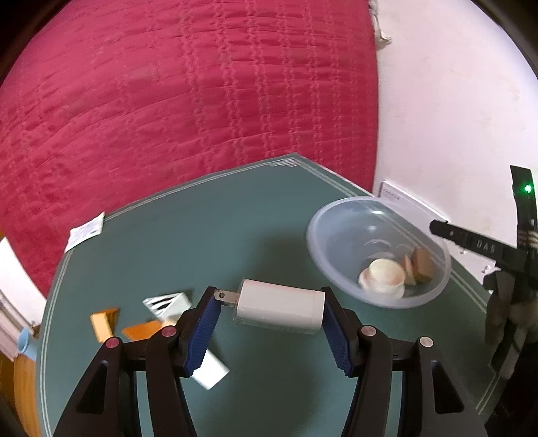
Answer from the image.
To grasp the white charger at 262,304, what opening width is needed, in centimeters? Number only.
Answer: 2.2
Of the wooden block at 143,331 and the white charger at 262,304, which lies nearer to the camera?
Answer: white charger
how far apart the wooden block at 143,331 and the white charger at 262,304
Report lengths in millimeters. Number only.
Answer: 189
